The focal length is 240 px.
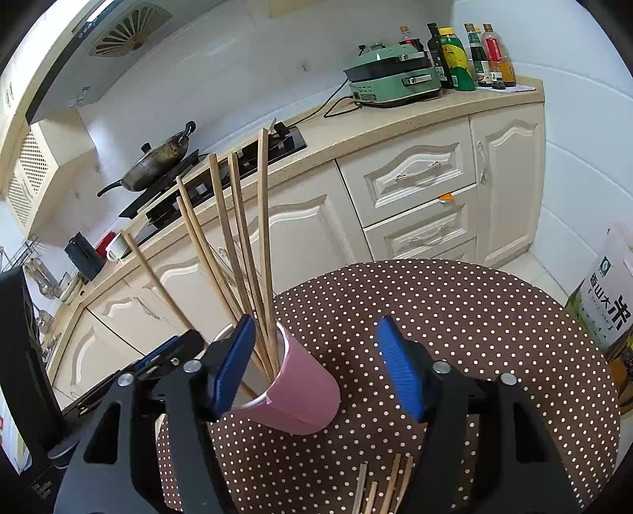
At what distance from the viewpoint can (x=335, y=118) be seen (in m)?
0.725

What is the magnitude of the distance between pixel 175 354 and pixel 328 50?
44.17 inches

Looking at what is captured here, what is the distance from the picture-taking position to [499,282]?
0.699 ft

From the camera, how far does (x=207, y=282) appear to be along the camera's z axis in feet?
2.310

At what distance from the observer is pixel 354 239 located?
0.673m

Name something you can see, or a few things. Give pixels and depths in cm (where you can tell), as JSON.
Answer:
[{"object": "green appliance", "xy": [396, 75], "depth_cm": 50.6}, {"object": "rice bag", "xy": [605, 301]}, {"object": "chopsticks", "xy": [245, 245], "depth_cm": 17.1}, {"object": "brown dotted tablecloth", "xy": [475, 316], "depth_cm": 20.4}, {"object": "pink cup", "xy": [309, 392], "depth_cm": 15.8}]

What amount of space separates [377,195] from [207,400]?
605 mm

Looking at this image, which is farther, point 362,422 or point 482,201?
point 482,201

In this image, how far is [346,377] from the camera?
8.71 inches

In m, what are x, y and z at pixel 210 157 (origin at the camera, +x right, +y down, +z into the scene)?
(-0.076, -0.073, 0.155)

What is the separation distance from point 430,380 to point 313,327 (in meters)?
0.223

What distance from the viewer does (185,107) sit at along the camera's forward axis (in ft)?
2.650

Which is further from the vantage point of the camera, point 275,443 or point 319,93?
point 319,93

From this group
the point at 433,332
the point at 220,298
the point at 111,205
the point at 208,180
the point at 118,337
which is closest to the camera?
the point at 220,298

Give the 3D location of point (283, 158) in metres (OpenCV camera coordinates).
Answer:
(-0.079, -0.245, 0.565)

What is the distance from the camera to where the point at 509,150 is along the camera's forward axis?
0.530m

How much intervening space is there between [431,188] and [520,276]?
2.282 ft

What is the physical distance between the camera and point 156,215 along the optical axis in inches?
28.82
